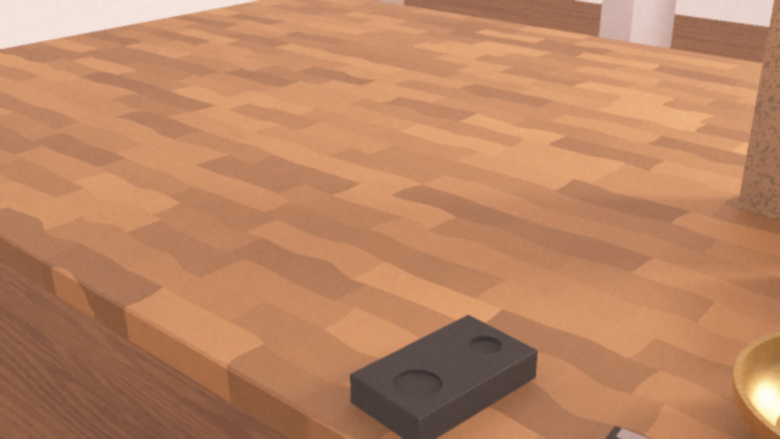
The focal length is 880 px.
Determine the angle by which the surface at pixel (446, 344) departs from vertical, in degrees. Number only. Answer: 90
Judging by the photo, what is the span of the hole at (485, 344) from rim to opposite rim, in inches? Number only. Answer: 0.8
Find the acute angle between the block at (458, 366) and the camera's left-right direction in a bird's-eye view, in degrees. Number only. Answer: 42
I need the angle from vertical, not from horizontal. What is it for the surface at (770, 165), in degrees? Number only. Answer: 0
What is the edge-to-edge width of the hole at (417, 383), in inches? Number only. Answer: 1.2
